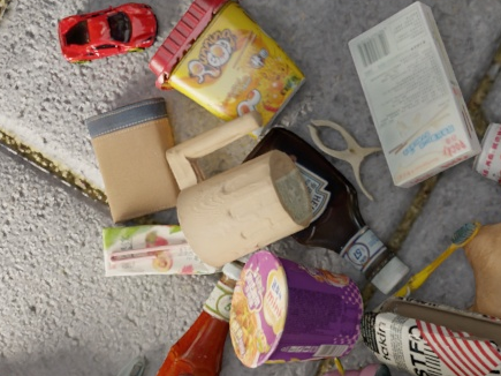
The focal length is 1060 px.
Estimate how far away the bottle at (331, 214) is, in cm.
105.0
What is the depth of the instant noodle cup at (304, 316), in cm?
102.3
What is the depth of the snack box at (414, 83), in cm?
100.7
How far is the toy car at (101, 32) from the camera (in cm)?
109.0
